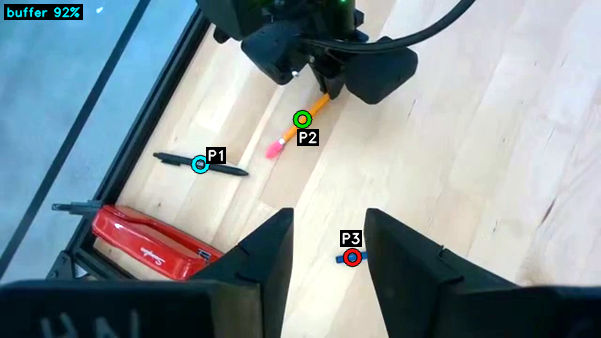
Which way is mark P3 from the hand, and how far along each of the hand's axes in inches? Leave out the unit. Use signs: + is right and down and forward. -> [+2, +6, +7]
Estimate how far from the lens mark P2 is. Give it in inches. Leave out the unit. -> 15
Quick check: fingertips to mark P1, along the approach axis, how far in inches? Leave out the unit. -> 11
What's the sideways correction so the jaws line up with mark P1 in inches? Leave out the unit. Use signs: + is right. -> -6
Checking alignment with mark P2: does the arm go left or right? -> left
